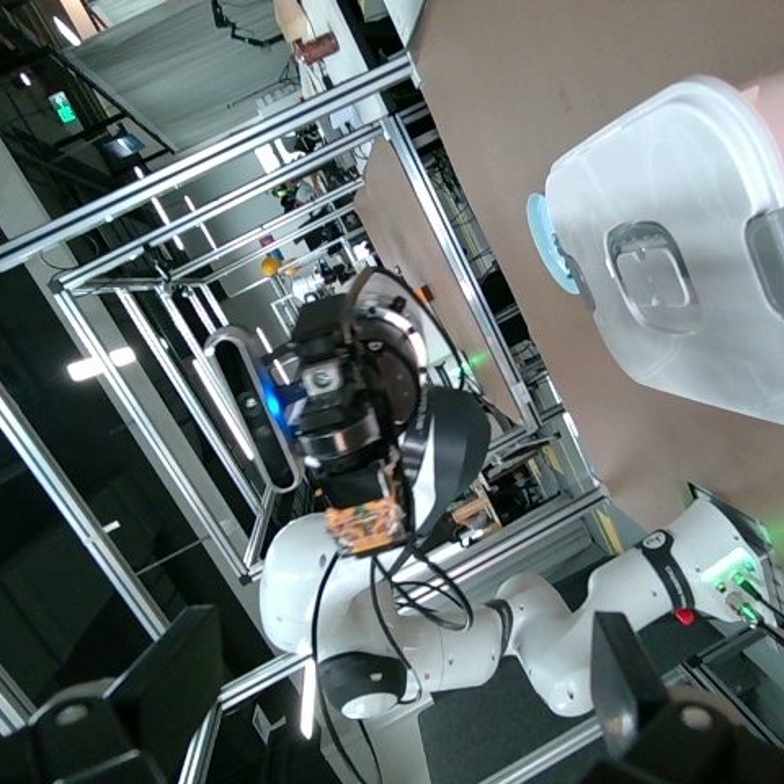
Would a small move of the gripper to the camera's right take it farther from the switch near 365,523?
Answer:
yes
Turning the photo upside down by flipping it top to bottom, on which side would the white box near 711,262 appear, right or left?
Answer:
right
